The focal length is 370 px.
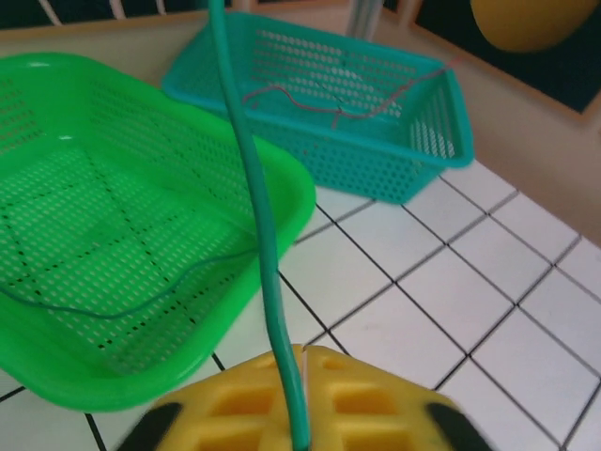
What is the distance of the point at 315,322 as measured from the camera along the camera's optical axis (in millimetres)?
359

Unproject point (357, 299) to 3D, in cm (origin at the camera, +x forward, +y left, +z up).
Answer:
(38.4, -6.1, -7.4)

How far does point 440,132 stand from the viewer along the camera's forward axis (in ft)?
1.568

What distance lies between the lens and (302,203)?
0.323m

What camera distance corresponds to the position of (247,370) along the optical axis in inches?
3.03

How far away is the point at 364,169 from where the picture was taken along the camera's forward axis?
16.87 inches

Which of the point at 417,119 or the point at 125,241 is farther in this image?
the point at 417,119

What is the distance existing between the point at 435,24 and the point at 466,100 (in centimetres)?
13.6

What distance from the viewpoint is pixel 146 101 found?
15.53 inches

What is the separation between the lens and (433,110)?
0.528m

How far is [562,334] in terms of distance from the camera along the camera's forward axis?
396 mm

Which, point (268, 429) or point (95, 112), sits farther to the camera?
point (95, 112)

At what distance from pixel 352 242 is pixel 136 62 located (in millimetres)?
385

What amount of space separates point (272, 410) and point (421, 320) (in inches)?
13.68

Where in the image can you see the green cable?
(256, 189)

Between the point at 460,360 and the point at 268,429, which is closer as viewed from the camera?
the point at 268,429

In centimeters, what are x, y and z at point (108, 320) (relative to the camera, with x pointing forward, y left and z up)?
(32.3, 16.7, -8.2)

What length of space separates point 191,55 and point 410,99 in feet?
1.104

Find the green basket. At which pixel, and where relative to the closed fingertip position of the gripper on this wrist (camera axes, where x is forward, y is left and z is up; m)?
(113, 235), offset (0.287, 0.193, 0.026)
